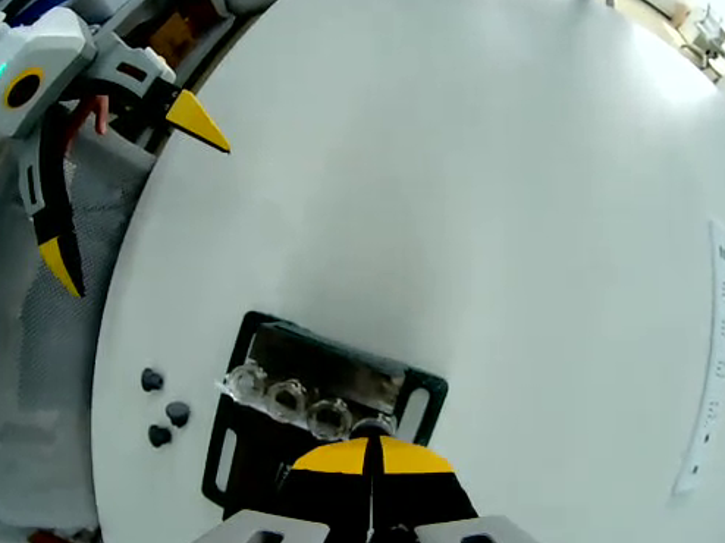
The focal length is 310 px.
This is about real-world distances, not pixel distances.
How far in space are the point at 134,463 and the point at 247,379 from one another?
19.3 cm

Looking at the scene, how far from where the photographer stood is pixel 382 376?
14.4cm

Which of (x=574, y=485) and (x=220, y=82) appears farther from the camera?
(x=220, y=82)

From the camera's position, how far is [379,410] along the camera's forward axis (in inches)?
5.47

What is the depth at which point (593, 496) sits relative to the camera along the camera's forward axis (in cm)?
14.1

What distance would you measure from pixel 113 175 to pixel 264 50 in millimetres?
205

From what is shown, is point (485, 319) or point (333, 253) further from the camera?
point (333, 253)

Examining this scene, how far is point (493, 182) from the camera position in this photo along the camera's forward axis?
206 mm

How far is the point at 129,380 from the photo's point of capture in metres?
0.20

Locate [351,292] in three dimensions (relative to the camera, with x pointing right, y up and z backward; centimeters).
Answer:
(-0.7, -1.4, -19.8)

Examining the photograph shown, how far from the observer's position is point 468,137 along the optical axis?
0.22m

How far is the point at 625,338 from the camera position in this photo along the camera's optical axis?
168mm

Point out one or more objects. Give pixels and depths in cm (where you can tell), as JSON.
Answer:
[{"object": "black vise", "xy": [237, 424], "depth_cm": 18.2}, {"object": "white power strip", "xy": [718, 358]}]

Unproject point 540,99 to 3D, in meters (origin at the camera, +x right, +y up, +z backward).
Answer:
(0.162, 0.163, -0.221)

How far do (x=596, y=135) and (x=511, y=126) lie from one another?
9.4 centimetres

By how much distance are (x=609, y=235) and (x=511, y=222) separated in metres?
0.09

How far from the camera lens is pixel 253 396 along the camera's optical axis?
0.14 m

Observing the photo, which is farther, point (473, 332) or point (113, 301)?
point (113, 301)
